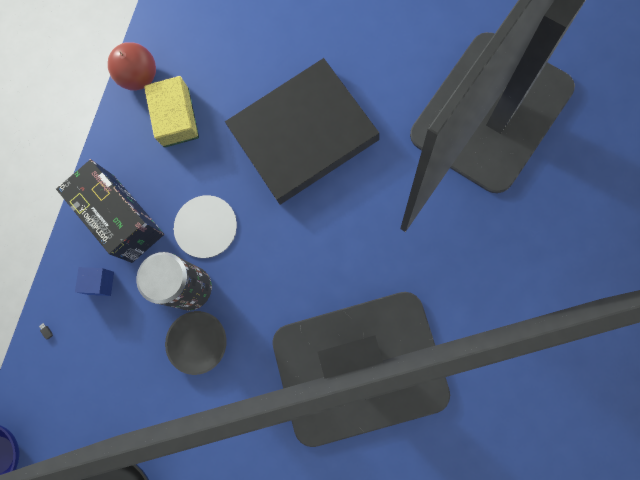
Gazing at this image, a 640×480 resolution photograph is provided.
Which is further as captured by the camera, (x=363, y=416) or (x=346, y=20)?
(x=346, y=20)

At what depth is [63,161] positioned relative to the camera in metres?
1.695

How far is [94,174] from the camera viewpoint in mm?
770

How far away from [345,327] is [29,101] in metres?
1.498

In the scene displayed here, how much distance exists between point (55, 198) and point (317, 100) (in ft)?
3.884

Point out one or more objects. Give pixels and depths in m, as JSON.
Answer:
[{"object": "coaster", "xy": [205, 226], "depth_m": 0.817}, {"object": "can", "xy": [173, 282], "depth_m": 0.682}]

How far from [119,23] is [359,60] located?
124.8 cm

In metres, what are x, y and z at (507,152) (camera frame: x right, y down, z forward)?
(0.275, -0.128, 0.795)

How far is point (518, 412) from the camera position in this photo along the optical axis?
731 mm

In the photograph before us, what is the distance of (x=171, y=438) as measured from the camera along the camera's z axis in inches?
10.90

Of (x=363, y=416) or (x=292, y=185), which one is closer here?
(x=363, y=416)

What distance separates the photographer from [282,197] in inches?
31.27

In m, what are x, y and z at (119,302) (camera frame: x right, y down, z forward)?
(-0.299, 0.093, 0.808)

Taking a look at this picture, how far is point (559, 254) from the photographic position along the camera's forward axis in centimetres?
76.9

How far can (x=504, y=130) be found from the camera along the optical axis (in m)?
0.802

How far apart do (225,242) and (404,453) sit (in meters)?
0.391

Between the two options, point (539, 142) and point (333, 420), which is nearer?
point (333, 420)

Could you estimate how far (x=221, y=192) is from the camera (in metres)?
0.830
